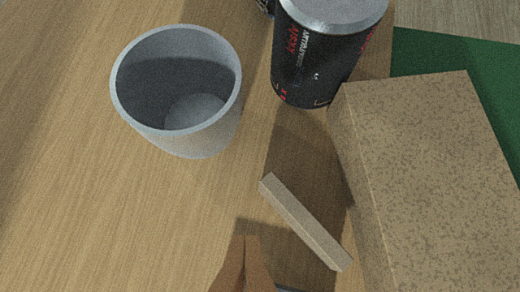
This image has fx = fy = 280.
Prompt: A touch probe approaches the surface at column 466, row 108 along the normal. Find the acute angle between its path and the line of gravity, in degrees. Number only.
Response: 0

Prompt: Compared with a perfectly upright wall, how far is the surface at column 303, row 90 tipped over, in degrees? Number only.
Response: 0

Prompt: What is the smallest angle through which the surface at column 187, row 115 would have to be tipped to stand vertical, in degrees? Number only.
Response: 90

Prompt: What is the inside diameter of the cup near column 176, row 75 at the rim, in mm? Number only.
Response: 81

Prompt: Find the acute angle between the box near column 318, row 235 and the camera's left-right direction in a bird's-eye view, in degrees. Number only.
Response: 48

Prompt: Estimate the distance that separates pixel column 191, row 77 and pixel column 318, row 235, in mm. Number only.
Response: 175

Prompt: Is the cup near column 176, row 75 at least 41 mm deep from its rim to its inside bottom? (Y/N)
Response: Y

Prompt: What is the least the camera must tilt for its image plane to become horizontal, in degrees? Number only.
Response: 20

